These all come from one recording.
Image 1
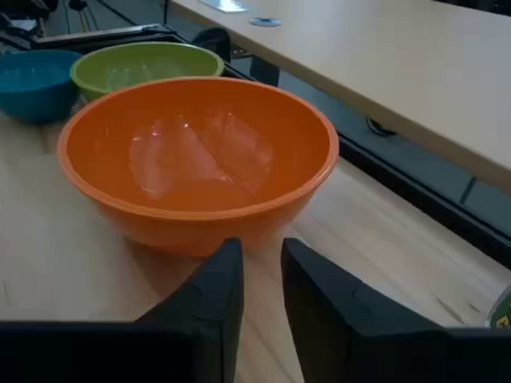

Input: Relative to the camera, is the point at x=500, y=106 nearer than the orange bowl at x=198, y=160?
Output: Nope.
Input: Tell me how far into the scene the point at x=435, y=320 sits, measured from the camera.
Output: 26.9 cm.
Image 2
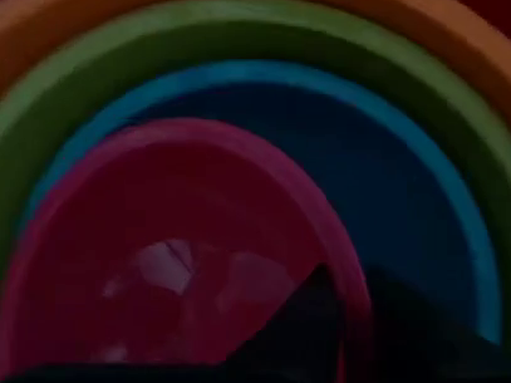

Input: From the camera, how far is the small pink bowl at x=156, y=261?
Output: 12.7 cm.
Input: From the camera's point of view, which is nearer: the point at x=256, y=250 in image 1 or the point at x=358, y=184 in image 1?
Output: The point at x=256, y=250 in image 1.
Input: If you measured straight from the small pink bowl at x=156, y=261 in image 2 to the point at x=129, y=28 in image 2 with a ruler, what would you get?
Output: 6.9 cm.
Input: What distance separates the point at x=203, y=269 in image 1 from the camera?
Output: 8.1 cm.
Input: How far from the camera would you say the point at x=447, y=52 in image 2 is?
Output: 10.4 cm.
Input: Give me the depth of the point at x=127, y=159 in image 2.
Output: 11.5 cm.
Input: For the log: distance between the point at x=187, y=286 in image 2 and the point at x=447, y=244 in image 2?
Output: 8.0 cm.
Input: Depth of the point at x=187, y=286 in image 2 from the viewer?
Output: 12.5 cm.
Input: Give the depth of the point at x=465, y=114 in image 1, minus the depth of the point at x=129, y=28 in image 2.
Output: 33.1 cm.
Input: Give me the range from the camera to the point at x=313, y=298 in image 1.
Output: 8.0 cm.
